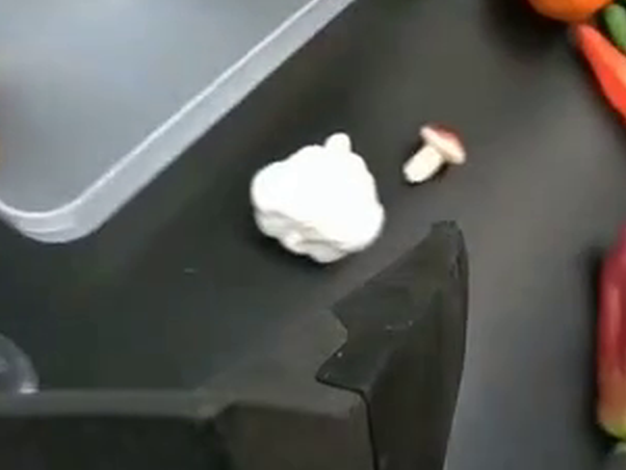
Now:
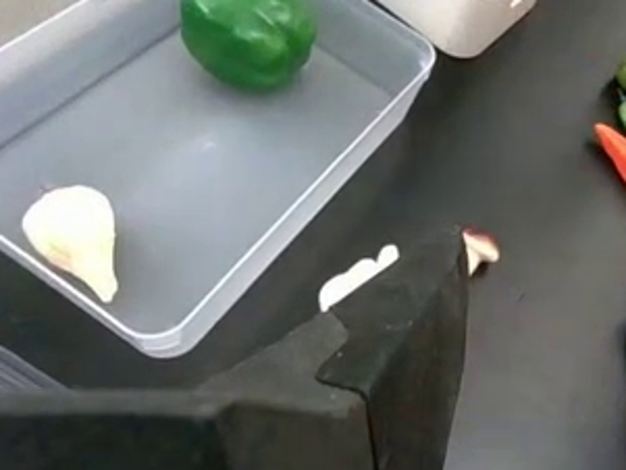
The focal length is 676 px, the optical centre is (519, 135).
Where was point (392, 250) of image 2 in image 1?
[344, 142]
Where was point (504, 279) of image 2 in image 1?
[466, 181]
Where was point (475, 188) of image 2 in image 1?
[439, 79]
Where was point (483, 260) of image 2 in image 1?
[446, 162]
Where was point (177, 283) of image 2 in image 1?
[73, 154]
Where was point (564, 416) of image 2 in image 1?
[520, 339]
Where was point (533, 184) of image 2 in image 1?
[504, 82]
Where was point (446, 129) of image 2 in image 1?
[410, 9]
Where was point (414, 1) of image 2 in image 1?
out of view
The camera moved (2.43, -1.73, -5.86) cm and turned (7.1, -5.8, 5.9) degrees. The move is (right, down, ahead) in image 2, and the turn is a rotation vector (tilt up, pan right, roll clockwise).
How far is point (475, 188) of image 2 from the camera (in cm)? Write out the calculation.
Match in image 1: (439, 79)
Lens distortion: small
Corrected for the turn = (439, 79) rotated by (-7.1, 5.8, -5.9) degrees = (507, 168)
Parallax in x = 507 - 475 = 32 px
Pixels from centre = 507 - 519 = -12 px
Depth = (focal length · move right - pixels from centre · move ahead) / parallax = (676 · 2.43 - (-12) · (-5.86)) / 32 = (1642.68 - 70.32) / 32 = 1572.36 / 32 = 49.1 cm
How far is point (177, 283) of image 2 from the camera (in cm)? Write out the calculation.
Match in image 1: (73, 154)
Lens distortion: small
Corrected for the turn = (73, 154) rotated by (-7.1, 5.8, -5.9) degrees = (168, 276)
Parallax in x = 168 - 177 = -9 px, too small to triangulate
Estimated depth ≈ 39.4 cm
